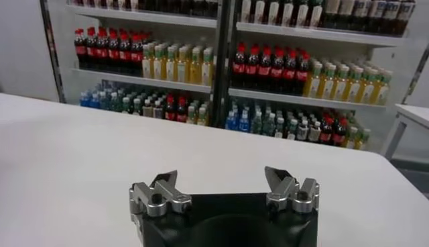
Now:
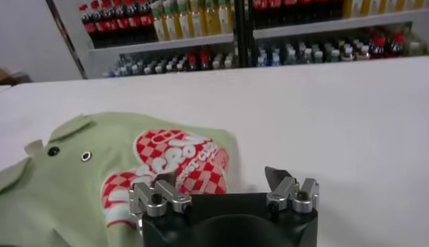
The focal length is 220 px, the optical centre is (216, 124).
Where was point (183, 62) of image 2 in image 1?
[161, 99]
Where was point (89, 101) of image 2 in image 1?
[65, 128]
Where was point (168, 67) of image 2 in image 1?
[146, 101]
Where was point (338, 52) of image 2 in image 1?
[296, 121]
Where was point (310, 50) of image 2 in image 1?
[274, 115]
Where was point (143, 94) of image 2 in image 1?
[117, 132]
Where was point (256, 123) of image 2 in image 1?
[205, 179]
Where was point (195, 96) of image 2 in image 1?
[162, 144]
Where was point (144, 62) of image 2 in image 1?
[124, 91]
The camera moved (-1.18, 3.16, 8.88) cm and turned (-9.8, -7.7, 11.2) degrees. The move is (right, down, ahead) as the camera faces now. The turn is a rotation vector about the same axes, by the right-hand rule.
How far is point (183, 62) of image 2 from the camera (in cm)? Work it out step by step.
Same point in image 1: (161, 99)
Lens distortion: small
Corrected for the turn = (161, 99) rotated by (9.8, 7.7, -11.2) degrees = (183, 70)
Parallax in y = 70 - 62 = 8 px, too small to triangulate
Estimated depth ≈ 133.9 cm
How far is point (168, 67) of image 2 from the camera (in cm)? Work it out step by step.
Same point in image 1: (146, 101)
Lens distortion: small
Corrected for the turn = (146, 101) rotated by (9.8, 7.7, -11.2) degrees = (169, 75)
Parallax in y = 75 - 67 = 8 px, too small to triangulate
Estimated depth ≈ 131.5 cm
